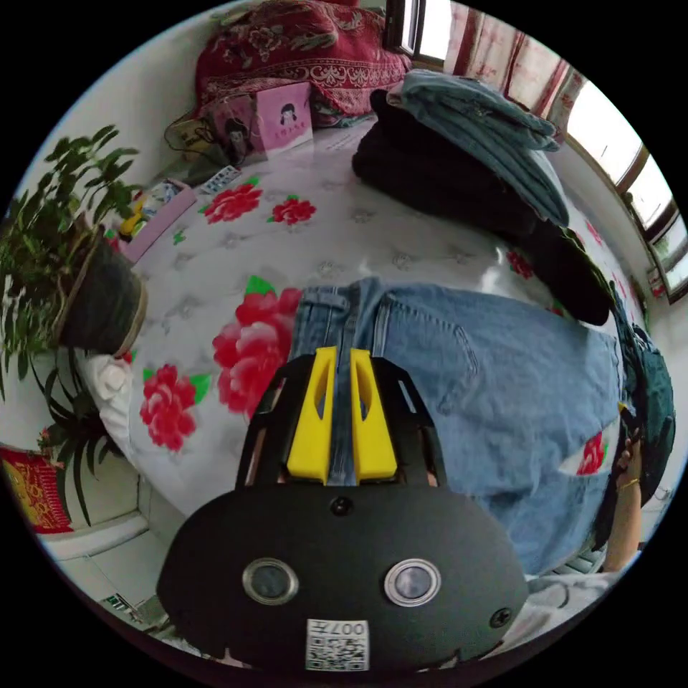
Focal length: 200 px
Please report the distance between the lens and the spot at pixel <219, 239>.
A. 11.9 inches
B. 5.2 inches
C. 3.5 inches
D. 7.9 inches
A
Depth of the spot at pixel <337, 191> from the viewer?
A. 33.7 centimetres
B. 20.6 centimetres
A
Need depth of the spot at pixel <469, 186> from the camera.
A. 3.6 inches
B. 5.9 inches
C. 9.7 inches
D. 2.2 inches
C
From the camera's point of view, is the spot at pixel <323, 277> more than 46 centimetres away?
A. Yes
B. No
B
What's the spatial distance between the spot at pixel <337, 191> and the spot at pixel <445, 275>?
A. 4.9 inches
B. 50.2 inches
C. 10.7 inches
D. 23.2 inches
C
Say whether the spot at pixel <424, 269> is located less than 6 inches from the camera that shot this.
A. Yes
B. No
B
